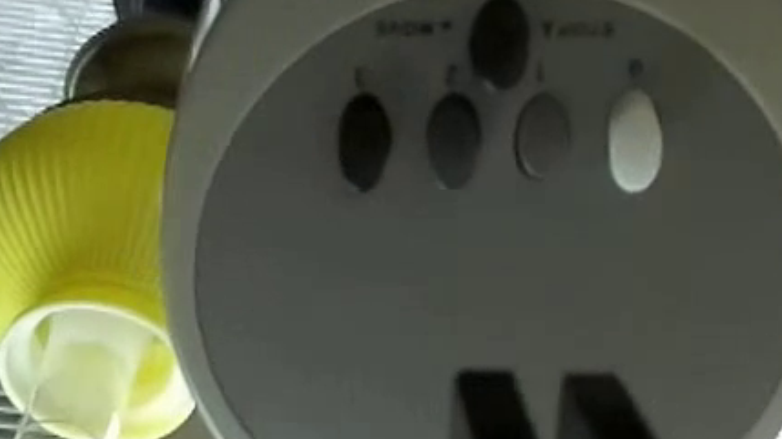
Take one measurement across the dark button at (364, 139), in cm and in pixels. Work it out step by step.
Physical span ≈ 1.9 cm
Edges: (364, 93), (364, 190)
Span in the image = 190 − 93 = 97 px
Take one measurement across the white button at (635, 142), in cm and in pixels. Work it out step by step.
Physical span ≈ 2.0 cm
Edges: (635, 88), (635, 192)
Span in the image = 192 − 88 = 104 px
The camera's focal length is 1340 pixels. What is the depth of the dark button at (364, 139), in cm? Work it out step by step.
Distance from the camera = focal length × physical span / span in the image = 1340 × 1.9 / 97 = 26.2 cm
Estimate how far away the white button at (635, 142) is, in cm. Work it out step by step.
Distance from the camera = focal length × physical span / span in the image = 1340 × 2.0 / 104 = 25.8 cm
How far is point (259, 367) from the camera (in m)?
0.29
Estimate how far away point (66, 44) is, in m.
1.10
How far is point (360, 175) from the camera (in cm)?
26.8
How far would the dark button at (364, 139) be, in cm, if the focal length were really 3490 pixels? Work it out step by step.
Distance from the camera = focal length × physical span / span in the image = 3490 × 1.9 / 97 = 68.4 cm
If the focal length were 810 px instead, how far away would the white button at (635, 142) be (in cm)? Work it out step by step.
Distance from the camera = focal length × physical span / span in the image = 810 × 2.0 / 104 = 15.6 cm
